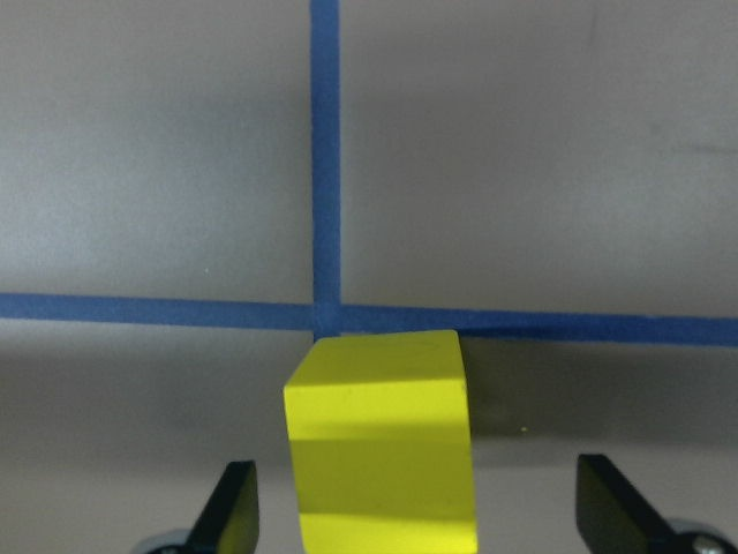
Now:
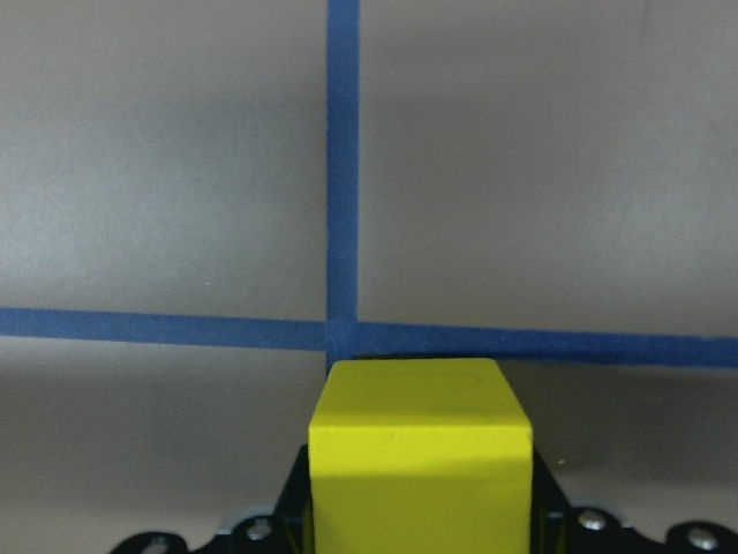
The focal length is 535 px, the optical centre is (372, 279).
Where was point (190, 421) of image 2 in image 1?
[192, 395]
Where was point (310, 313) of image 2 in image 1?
[299, 297]
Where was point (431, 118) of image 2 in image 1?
[405, 121]
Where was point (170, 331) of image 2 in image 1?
[173, 314]
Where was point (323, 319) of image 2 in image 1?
[310, 302]
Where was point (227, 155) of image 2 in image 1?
[223, 155]
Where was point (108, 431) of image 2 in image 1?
[118, 404]
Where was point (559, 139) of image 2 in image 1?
[518, 139]
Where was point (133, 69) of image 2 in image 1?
[138, 78]
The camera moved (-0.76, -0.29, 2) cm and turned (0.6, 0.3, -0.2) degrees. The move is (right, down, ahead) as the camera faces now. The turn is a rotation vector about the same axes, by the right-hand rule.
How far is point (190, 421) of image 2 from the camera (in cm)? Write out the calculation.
Match in image 1: (192, 395)
Lens distortion: small
Corrected for the turn = (192, 395) rotated by (-0.6, -0.3, 0.2) degrees = (188, 400)
Disparity in y = 400 - 421 = -21 px
Pixels from centre = 400 - 279 = 121 px
Depth = (focal length * move down - pixels from centre * move ahead) / disparity = (535 * (-0.29) - 121 * 2) / (-21) = (-155.15 - 242) / (-21) = -397.15 / (-21) = 18.9 cm
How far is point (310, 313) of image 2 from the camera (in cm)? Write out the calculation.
Match in image 1: (299, 297)
Lens distortion: small
Corrected for the turn = (299, 297) rotated by (-0.6, -0.3, 0.2) degrees = (296, 302)
Disparity in x = 296 - 310 = -14 px
Pixels from centre = 296 - 372 = -76 px
Depth = (focal length * move right - pixels from centre * move ahead) / disparity = (535 * (-0.76) - (-76) * 2) / (-14) = (-406.6 - (-152)) / (-14) = -254.6 / (-14) = 18.2 cm
